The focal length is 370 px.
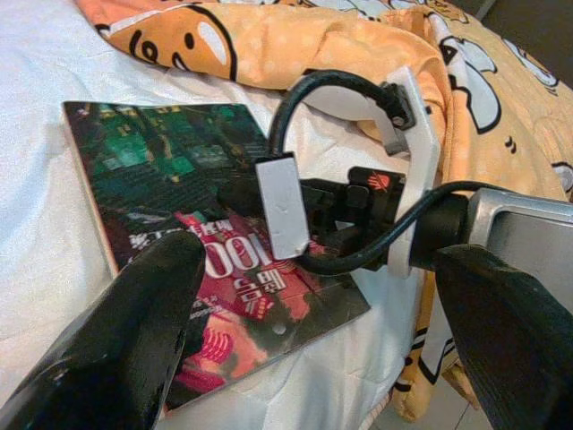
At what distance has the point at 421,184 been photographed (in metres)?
0.183

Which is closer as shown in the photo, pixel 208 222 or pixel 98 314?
pixel 98 314

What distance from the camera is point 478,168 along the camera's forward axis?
31.0cm

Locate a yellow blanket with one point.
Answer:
(295, 35)

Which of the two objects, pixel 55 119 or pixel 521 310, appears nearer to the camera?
pixel 521 310

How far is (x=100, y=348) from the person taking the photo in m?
0.057

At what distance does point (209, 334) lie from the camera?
7.42 inches

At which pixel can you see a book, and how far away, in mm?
[192,223], 221 mm

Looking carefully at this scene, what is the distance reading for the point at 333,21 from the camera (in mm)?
342

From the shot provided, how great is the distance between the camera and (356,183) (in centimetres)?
20.9

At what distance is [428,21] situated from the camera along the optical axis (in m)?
0.391

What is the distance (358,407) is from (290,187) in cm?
17.8

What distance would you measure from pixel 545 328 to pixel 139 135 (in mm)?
244

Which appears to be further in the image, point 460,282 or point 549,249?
point 549,249

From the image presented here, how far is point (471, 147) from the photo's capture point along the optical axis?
0.313 metres

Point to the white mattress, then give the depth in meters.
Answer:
[41,179], 0.217 meters

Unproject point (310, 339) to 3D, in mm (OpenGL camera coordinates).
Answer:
(13, -71, -214)

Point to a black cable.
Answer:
(332, 77)

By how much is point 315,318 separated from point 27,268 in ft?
0.510

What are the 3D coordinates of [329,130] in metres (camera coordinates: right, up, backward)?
(0.038, 0.078, -0.336)

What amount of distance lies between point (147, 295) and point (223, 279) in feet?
0.466
